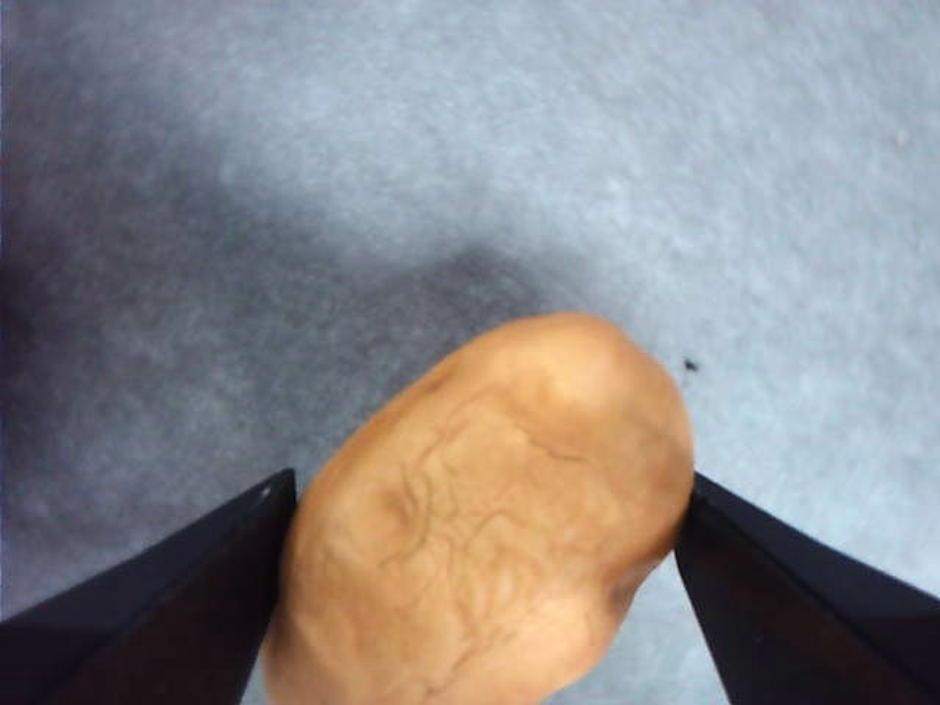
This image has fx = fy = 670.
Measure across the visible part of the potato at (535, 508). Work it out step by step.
Physical size ≈ 6.2 cm
Endpoints: (298, 508), (683, 508)
Size in pixels = 683 - 298 = 385 px
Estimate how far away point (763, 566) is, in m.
0.095
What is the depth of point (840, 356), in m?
0.165
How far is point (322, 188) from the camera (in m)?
0.154
